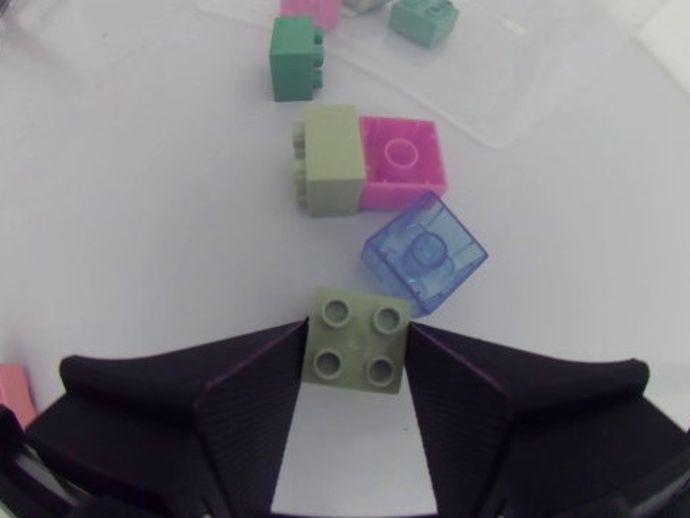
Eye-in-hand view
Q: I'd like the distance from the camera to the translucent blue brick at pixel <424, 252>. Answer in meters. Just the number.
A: 0.107
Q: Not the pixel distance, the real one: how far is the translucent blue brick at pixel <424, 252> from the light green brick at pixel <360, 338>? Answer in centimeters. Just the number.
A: 4.1
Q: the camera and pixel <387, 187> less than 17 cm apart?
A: Yes
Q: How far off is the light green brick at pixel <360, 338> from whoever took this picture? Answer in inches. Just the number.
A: 4.8
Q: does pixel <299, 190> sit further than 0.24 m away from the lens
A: No
